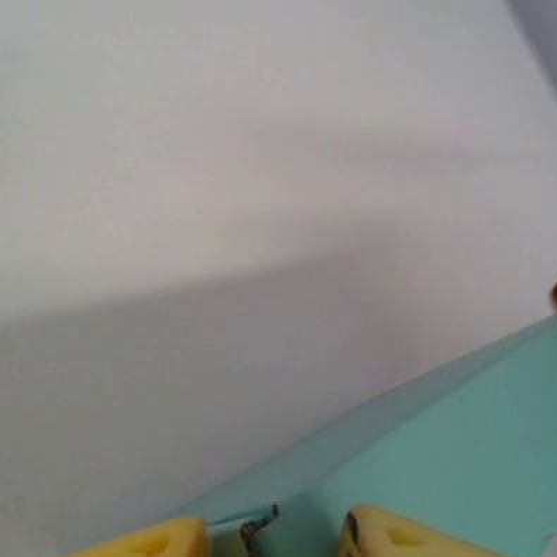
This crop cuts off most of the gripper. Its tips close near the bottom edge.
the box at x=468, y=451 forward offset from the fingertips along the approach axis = 2.9 centimeters
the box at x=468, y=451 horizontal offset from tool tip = 4.2 centimeters right
